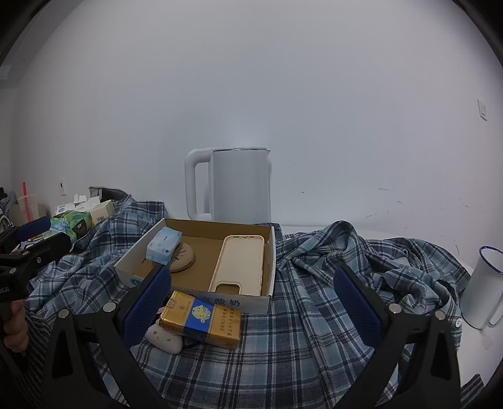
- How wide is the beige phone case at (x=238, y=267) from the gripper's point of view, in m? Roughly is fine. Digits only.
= 0.07
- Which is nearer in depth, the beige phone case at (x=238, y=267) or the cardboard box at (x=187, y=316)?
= cardboard box
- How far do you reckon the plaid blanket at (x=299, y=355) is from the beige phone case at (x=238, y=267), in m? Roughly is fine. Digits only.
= 0.17
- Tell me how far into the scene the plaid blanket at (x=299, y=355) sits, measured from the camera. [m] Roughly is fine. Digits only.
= 0.16
